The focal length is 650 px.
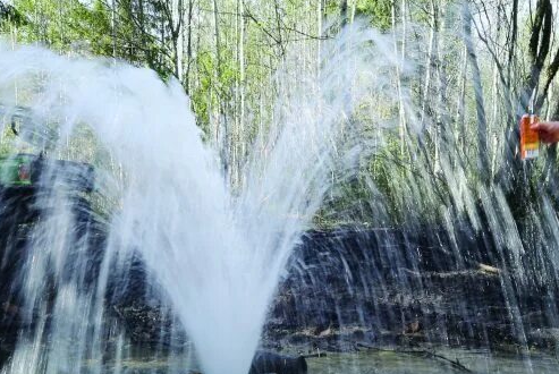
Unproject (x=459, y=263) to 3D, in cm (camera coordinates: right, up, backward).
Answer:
(238, -104, -860)

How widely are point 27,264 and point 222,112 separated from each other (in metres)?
13.8

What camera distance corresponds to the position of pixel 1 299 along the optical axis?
20.8ft

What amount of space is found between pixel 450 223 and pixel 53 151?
542cm

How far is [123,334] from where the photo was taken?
21.1ft

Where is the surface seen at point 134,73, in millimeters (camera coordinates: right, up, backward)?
(-1373, 1047, -6259)

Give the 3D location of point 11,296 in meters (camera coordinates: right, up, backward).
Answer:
(-2.73, -1.12, -6.42)

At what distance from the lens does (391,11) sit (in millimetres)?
11791

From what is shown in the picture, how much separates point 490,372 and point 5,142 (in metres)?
8.40

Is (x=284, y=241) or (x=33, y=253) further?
(x=33, y=253)

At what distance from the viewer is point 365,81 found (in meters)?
9.42

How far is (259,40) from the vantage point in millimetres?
20367

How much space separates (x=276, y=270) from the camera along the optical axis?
527 centimetres

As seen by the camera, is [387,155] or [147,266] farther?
[387,155]

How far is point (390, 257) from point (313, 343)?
105 inches

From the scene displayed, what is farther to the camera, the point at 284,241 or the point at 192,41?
the point at 192,41

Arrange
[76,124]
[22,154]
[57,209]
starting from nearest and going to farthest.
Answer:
[76,124]
[57,209]
[22,154]

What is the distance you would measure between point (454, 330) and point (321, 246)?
8.27 ft

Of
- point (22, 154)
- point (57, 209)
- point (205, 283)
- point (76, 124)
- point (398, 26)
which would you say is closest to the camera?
point (205, 283)

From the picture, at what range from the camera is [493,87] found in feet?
28.2

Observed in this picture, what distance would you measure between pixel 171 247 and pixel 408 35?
6568 mm

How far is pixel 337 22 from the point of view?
39.7ft

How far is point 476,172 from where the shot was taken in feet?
28.6
